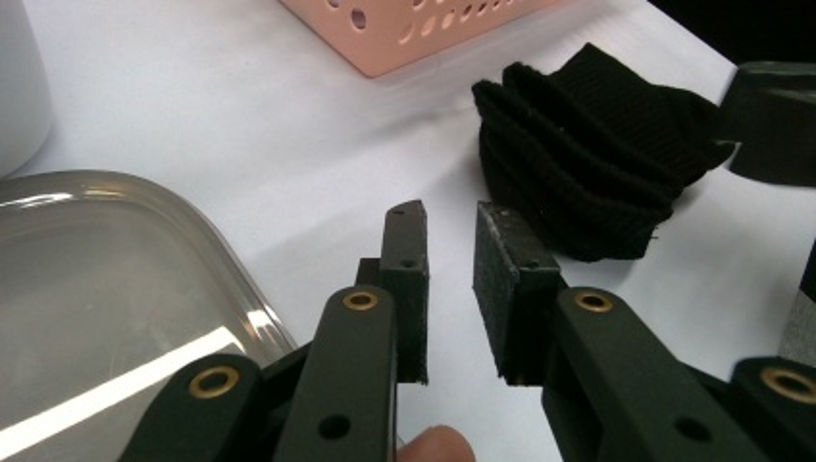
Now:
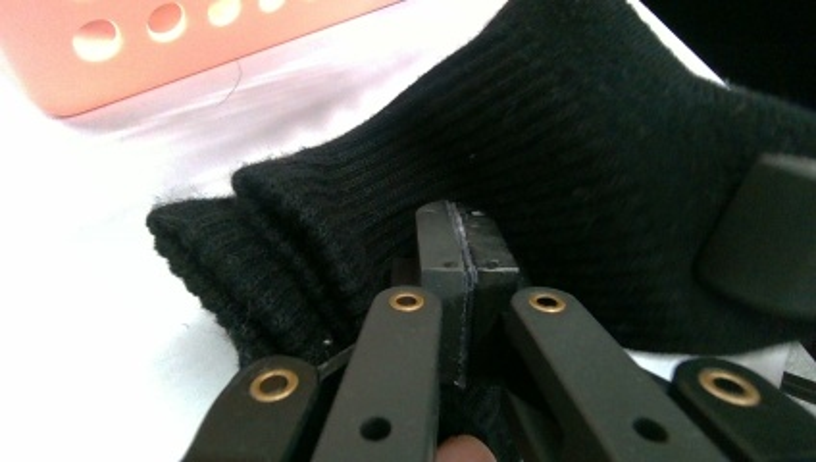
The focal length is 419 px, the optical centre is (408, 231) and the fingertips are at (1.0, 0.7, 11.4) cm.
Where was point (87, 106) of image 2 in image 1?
[382, 72]
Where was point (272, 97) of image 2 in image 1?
[459, 72]
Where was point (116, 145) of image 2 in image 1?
[393, 93]
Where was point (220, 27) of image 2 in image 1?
[443, 30]
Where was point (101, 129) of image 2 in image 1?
[386, 85]
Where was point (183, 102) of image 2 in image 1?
[419, 73]
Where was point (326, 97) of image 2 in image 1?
[486, 73]
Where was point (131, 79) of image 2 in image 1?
[404, 57]
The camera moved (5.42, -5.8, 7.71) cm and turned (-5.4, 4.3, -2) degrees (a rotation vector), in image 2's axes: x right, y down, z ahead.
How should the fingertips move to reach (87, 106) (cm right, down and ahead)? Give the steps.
Match in image 1: (382, 72)
Lens distortion: small
With the camera's turn undone = (382, 72) rotated by (5.4, -4.3, 2) degrees = (355, 22)
Shift in x = 355 - 87 = 268 px
Pixels from centre = 355 - 408 = -53 px
Depth = (focal length × move right - pixels from centre × move ahead) / shift = (419 × 5.42 - (-53) × 7.71) / 268 = (2270.98 - (-408.63)) / 268 = 2679.61 / 268 = 10.0 cm
Right of the camera = (x - centre x) × depth / focal length = (87 - 408) × 10.0 / 419 = -7.7 cm
Down from the camera = (y - centre y) × depth / focal length = (106 - 231) × 10.0 / 419 = -3.0 cm
Offset = (right, down, depth) - fingertips = (-7.7, -3.0, 10.0) - (1.0, 0.7, 11.4) = (-8.7, -3.7, -1.4) cm
Between the fingers? no
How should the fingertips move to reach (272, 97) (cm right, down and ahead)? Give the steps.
Match in image 1: (459, 72)
Lens distortion: small
With the camera's turn undone = (459, 72) rotated by (5.4, -4.3, 2) degrees = (435, 28)
Shift in x = 435 - 272 = 163 px
Pixels from centre = 435 - 408 = 27 px
Depth = (focal length × move right - pixels from centre × move ahead) / shift = (419 × 5.42 - 27 × 7.71) / 163 = (2270.98 - 208.17) / 163 = 2062.81 / 163 = 12.7 cm
Right of the camera = (x - centre x) × depth / focal length = (272 - 408) × 12.7 / 419 = -4.1 cm
Down from the camera = (y - centre y) × depth / focal length = (97 - 231) × 12.7 / 419 = -4.1 cm
Offset = (right, down, depth) - fingertips = (-4.1, -4.1, 12.7) - (1.0, 0.7, 11.4) = (-5.1, -4.8, 1.3) cm
Between the fingers? no
